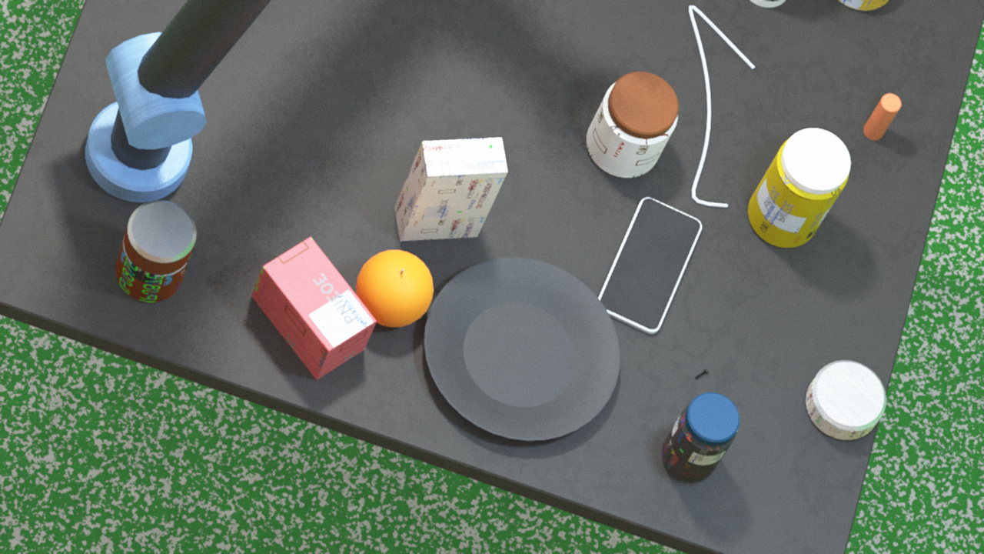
The vector from point 421,293 to the can at 155,251 has a length of 0.30 m.
The vector from point 663,129 to the jar at 799,188 has a length of 0.17 m.
The vector from the box at 314,308 to point 814,385 has a length of 0.57 m.
The vector from point 441,320 to point 345,212 has a length of 0.17 m.
The vector from point 512,295 to point 528,412 has a length of 0.14 m.
The scene depth at the can at 155,251 is 4.47 m.
The jar at 799,188 lies at roughly 4.63 m from the camera.
The camera is separated from the box at 314,308 by 4.51 m.
